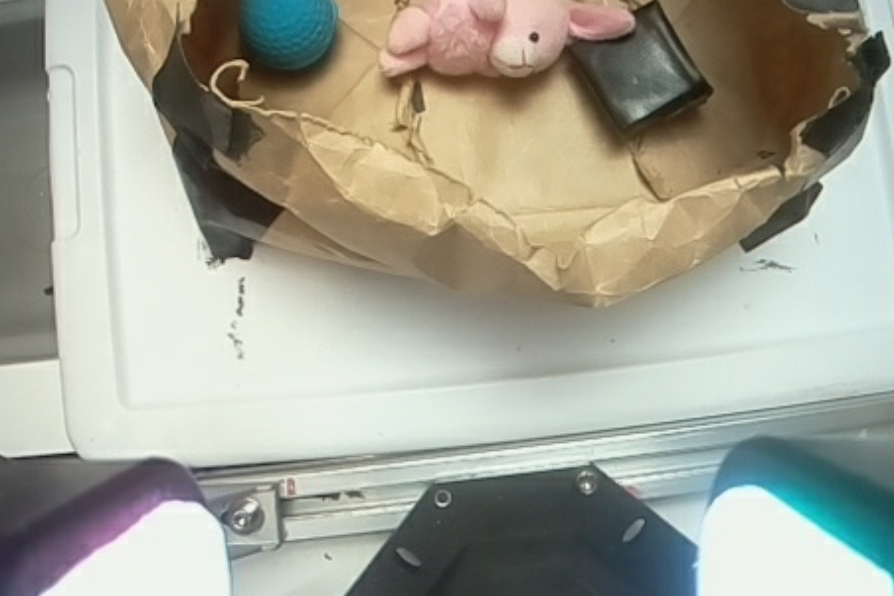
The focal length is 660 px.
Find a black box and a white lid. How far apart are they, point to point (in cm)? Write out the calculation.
Black box: at (637, 76), depth: about 27.3 cm
White lid: at (497, 351), depth: about 29.8 cm
Difference in the image plane: about 13.2 cm
Depth difference = 29.8 - 27.3 = 2.5 cm
Straight-line distance = sqrt(difference in the image plane^2 + depth difference^2) = sqrt(13.2^2 + 2.5^2) = 13.4 cm
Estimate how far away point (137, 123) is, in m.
0.312
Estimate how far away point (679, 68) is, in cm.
26.9
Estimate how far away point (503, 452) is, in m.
0.298
